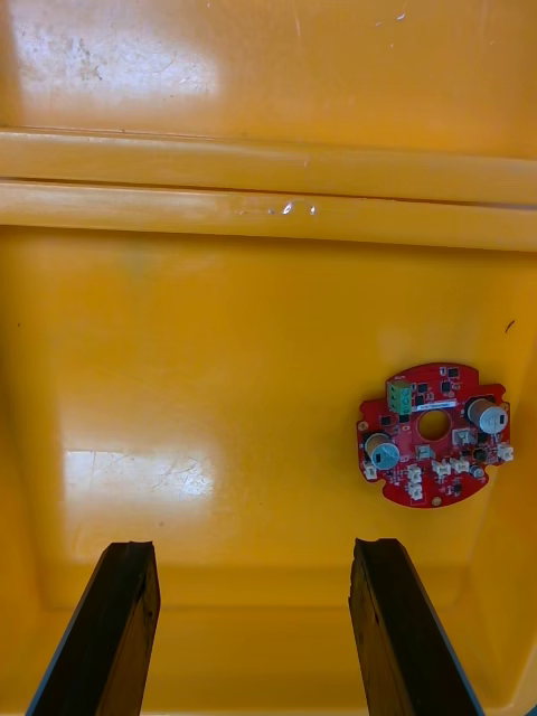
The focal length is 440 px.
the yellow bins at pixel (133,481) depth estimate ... 27.2 cm
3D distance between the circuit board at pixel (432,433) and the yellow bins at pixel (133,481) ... 18.5 cm
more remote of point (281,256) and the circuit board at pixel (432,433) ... the circuit board at pixel (432,433)
